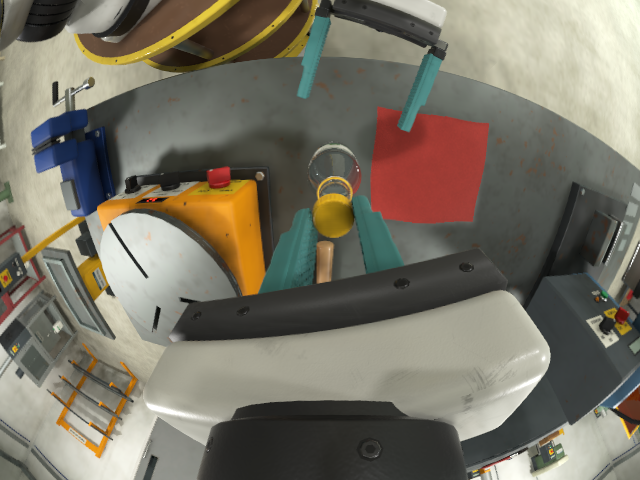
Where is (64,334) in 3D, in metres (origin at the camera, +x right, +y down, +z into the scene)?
(-4.887, 1.807, 2.557)

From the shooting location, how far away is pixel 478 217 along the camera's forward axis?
42.7 cm

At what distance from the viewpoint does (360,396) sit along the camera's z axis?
0.132 ft

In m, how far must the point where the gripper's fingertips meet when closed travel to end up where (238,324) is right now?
0.128

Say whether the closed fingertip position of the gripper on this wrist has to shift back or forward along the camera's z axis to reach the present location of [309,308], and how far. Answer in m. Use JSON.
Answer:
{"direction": "back", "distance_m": 0.116}

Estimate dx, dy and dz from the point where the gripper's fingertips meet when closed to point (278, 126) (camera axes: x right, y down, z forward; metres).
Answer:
(-0.079, -0.170, 0.187)

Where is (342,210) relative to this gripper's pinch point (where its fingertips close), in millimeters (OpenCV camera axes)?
(5, -3, -14)

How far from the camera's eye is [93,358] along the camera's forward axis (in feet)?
9.487

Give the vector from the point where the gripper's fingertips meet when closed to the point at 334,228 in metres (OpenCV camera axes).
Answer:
(0.000, 0.009, -0.007)

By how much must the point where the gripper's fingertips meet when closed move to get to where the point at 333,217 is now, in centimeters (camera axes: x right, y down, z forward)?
(-0.1, 0.2, -1.1)

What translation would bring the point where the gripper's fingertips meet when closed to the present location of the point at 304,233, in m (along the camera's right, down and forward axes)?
(-0.020, 0.014, -0.038)

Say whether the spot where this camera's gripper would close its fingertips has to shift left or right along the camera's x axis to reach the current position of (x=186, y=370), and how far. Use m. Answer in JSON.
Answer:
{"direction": "left", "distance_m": 0.048}

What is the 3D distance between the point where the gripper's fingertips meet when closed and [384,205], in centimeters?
26.9

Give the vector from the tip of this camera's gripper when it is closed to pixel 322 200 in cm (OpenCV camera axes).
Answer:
(-0.9, -1.0, -1.2)

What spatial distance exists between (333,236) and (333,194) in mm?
31

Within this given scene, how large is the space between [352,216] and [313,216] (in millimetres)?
28

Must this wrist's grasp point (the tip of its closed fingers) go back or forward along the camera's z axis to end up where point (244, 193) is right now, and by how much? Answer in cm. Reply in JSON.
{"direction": "forward", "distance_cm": 16.2}

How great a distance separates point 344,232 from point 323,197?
0.030m

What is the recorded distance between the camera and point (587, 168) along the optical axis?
334 millimetres

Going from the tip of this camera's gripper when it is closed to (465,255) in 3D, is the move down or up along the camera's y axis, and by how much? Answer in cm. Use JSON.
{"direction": "down", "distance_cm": 2.3}
